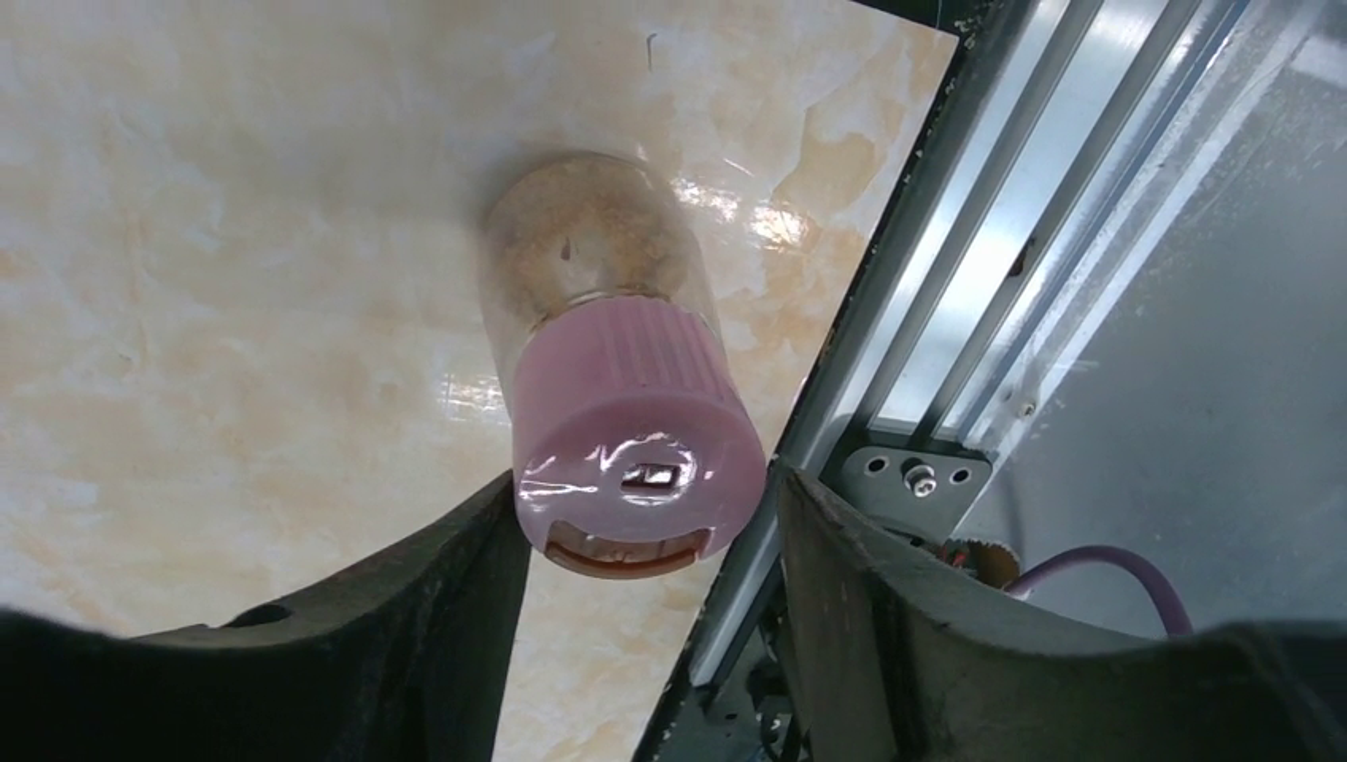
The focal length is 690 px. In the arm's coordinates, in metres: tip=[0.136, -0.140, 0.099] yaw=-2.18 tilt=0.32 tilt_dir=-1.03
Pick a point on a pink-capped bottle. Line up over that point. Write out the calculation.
Pink-capped bottle: pixel (637, 451)
Going straight down, the gripper lands at: (655, 479)
Error right in the picture ≈ -0.006 m
Error up in the picture ≈ 0.024 m
Picture right, in the arm's axes = (cos(yaw), sin(yaw)) = (cos(-2.18), sin(-2.18)) = (-0.572, -0.820)
Picture up, in the arm's axes = (-sin(yaw), cos(yaw)) = (0.820, -0.572)
Move = error right · picture right + error up · picture up = -0.006 · (-0.572, -0.820) + 0.024 · (0.820, -0.572) = (0.023, -0.009) m
New position = tip + move = (0.136, -0.140) + (0.023, -0.009) = (0.159, -0.149) m
Distance to move = √(0.023² + (-0.009)²) = 0.025 m
Lined up already (within 0.02 m)? 0.025 ≥ 0.02, so no
